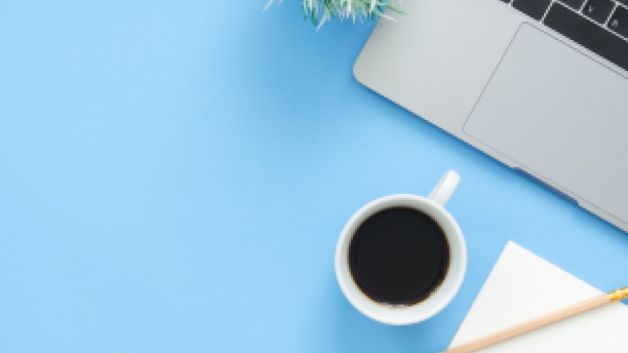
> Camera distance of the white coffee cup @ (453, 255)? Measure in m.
about 0.688m
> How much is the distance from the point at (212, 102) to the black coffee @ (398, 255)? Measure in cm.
about 16.9cm
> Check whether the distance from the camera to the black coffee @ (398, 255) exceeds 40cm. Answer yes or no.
yes
